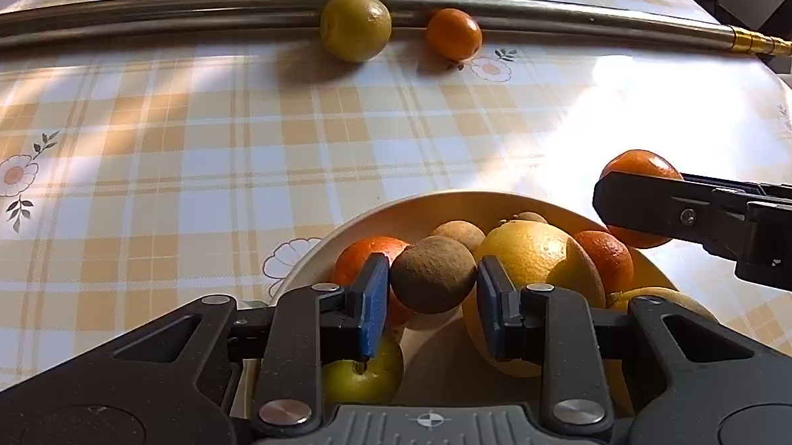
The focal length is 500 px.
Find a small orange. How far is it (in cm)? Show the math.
Pixel: (453, 34)
Endpoints: (428, 22), (480, 48)
Apparent size = √((480 - 428)² + (48 - 22)²) = 58 px
Actual size ≈ 4.1 cm
Distance = focal length · actual size / apparent size = 500 · 4.1 / 58 = 35.3 cm
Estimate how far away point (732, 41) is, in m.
0.49
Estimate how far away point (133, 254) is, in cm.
19.7
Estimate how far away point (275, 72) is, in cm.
31.0
